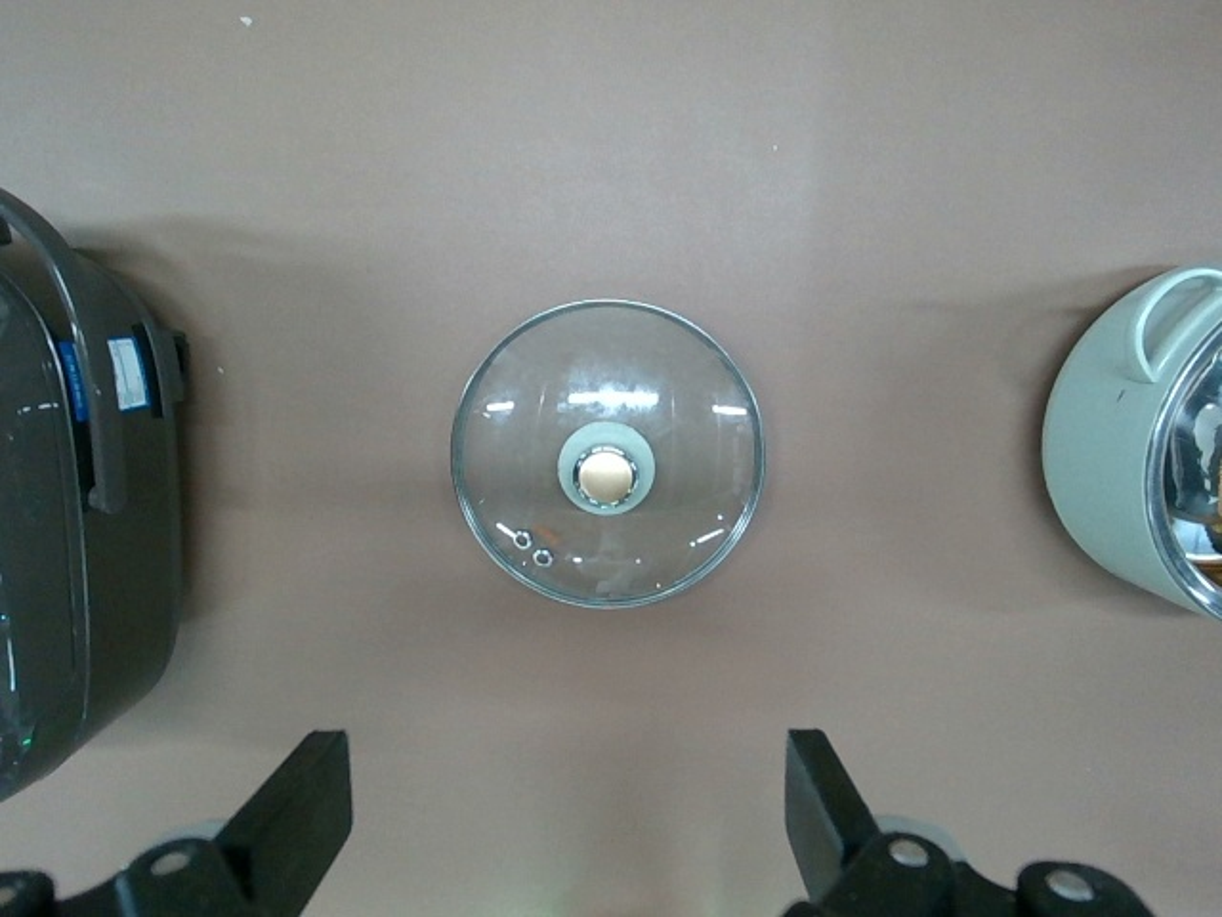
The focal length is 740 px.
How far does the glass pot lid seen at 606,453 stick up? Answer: ~0.061 meters.
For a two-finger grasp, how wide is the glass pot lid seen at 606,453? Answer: ~0.237 meters.
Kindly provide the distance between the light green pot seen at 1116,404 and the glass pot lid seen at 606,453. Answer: ~0.337 meters.
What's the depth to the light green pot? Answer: ~0.479 meters.
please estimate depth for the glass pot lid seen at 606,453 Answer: ~0.511 meters.
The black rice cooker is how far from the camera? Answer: ~0.419 meters.
